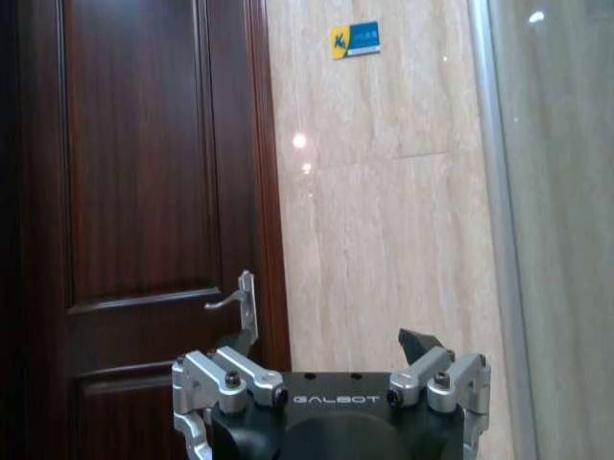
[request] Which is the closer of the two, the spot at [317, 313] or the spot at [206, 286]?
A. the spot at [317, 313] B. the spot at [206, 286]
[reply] A
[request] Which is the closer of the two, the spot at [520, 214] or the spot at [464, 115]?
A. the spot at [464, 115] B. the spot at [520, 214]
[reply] B
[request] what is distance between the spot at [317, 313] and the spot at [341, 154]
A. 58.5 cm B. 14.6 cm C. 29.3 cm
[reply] C
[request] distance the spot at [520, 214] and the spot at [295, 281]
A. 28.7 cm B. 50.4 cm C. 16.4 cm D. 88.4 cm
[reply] B
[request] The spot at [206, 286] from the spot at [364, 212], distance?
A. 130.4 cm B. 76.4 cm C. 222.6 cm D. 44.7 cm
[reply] D
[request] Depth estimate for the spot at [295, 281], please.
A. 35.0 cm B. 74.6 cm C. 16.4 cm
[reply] B
